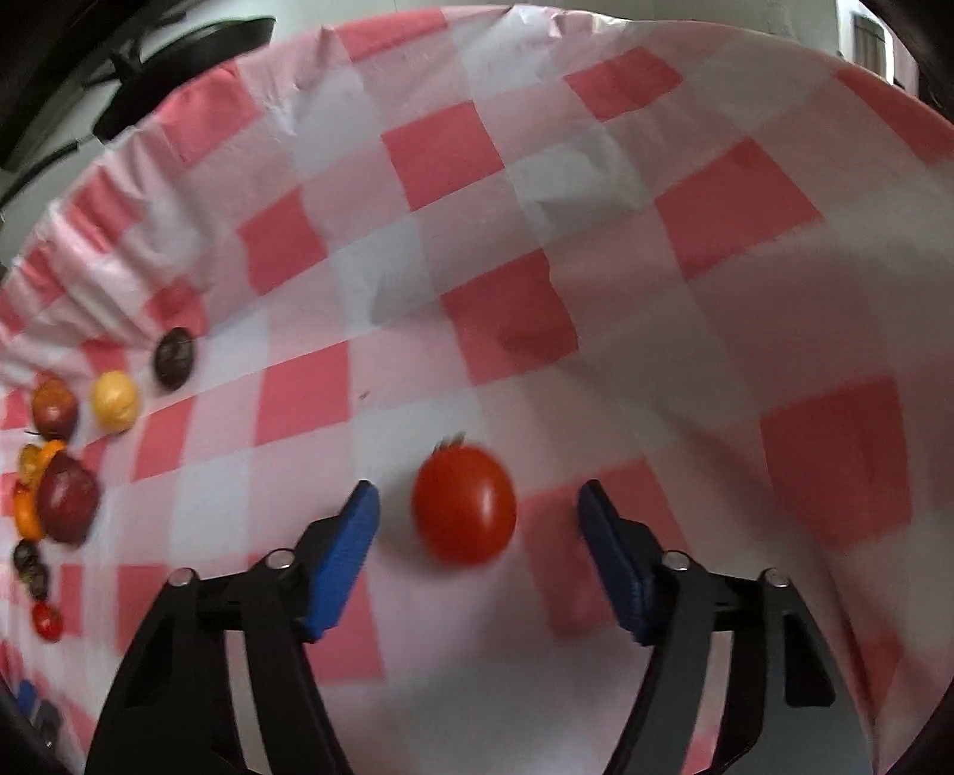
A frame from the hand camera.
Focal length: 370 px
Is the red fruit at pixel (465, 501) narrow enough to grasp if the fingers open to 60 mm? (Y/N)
Y

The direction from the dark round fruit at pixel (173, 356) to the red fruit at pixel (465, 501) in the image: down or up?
Down

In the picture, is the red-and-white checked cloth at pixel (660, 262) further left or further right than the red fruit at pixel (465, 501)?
Right

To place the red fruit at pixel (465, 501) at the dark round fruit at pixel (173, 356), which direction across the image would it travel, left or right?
Left

